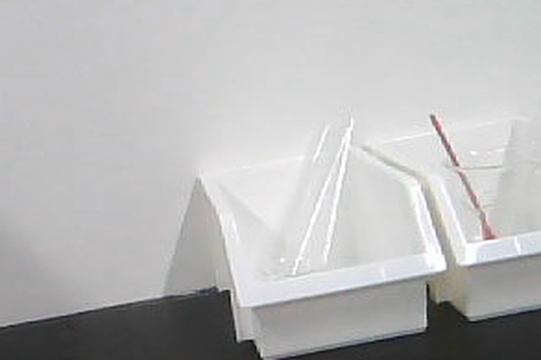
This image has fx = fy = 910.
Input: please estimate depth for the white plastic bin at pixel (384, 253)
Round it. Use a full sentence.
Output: The white plastic bin at pixel (384, 253) has a depth from the camera of 75 centimetres.
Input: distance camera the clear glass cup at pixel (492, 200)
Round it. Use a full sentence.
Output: Seen from the camera, the clear glass cup at pixel (492, 200) lies at a depth of 86 centimetres.
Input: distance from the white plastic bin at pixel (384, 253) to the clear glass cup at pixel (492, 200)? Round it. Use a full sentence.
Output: Taking depth into account, the white plastic bin at pixel (384, 253) and the clear glass cup at pixel (492, 200) are 18 centimetres apart.
